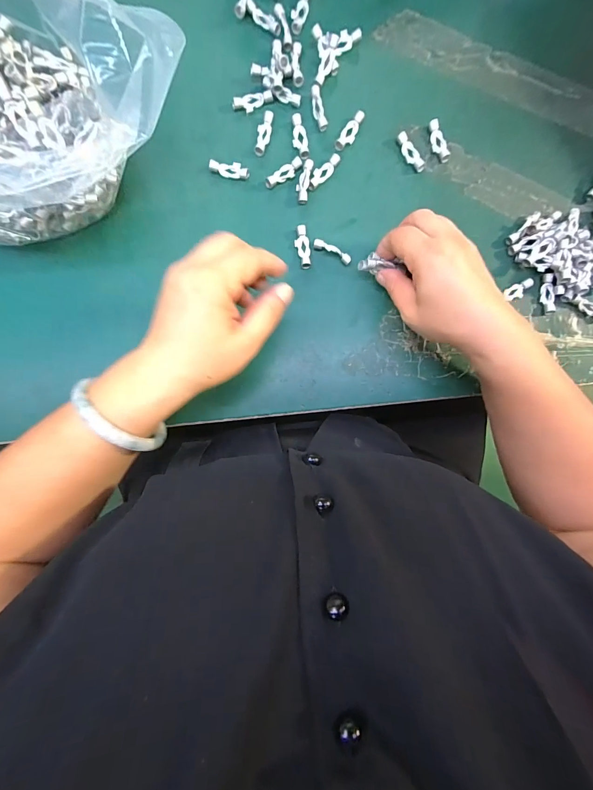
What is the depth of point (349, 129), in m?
0.309
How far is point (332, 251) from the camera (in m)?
0.302
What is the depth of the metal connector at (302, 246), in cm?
30.8
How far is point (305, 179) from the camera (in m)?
0.305
